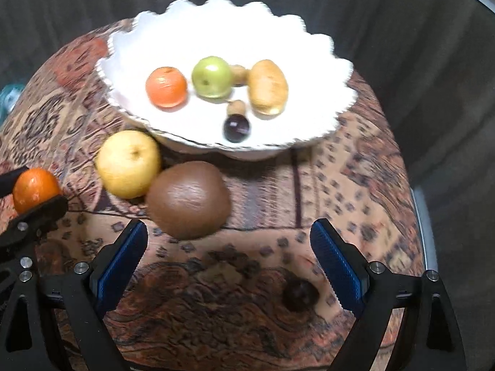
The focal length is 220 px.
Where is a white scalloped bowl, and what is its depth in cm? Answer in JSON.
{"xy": [261, 29], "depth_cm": 29.4}
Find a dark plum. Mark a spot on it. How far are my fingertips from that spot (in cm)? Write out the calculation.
Where the fingertips would meet: pixel (230, 220), depth ~ 12.9 cm
Dark plum: pixel (236, 127), depth ~ 20.4 cm
Ahead = object depth - fingertip depth = 20.4 - 12.9 = 7.5 cm
Right of the fingertips ~ 0.6 cm
Down from the fingertips ~ -6.5 cm
Total distance = sqrt(ahead**2 + right**2 + down**2) = sqrt(7.5**2 + 0.6**2 + (-6.5)**2) = 9.9 cm
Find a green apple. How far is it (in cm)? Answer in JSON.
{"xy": [211, 78], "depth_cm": 21.8}
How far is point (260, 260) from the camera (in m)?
0.17
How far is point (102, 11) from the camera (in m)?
0.40
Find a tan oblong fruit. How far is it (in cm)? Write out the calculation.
Location: (268, 87)
Edges: (247, 90), (288, 86)
Size in the image = sqrt((288 - 247)**2 + (90 - 86)**2) = 41 px
Physical size ~ 4.4 cm
Distance from the camera = focal length * physical size / size in the image = 220 * 4.4 / 41 = 23.6 cm
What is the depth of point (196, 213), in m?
0.15
